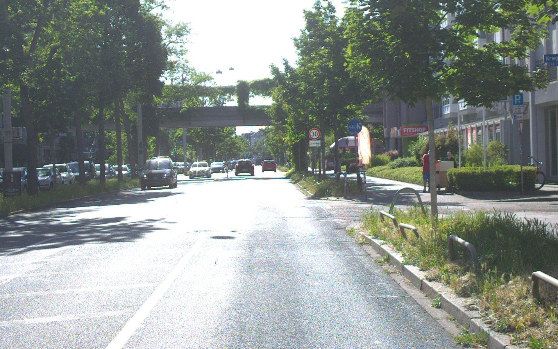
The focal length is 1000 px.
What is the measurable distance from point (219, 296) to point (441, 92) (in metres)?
6.47

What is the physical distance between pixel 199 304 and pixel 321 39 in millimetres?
37049

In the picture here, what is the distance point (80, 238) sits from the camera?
19381 millimetres

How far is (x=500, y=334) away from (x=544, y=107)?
34728 mm

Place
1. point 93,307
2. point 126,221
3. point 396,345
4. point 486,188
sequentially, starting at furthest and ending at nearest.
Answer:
1. point 486,188
2. point 126,221
3. point 93,307
4. point 396,345

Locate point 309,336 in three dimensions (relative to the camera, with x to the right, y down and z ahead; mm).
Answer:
(284, 1442, 8769)

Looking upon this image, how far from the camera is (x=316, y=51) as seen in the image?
40.3 metres

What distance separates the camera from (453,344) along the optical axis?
8460mm

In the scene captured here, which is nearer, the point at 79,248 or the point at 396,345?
the point at 396,345

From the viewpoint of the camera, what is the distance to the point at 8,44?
31505 millimetres

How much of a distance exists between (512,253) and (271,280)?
10.1 feet

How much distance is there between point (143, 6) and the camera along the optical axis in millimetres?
54616

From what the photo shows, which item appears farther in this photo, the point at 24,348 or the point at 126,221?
the point at 126,221

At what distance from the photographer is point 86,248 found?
55.9 ft

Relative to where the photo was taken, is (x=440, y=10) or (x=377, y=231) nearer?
(x=440, y=10)

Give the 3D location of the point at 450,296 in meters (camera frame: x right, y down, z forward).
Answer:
(1.81, 1.30, 10.37)

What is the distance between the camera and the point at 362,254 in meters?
15.7

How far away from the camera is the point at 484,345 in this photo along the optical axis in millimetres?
8188

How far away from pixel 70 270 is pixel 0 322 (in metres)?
4.24

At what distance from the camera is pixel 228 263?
573 inches

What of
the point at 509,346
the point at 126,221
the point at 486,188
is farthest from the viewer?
the point at 486,188

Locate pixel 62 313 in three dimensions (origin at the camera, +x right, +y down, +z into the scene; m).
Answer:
(-2.11, 1.39, 9.80)

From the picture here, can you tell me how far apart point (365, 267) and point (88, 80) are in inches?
1273
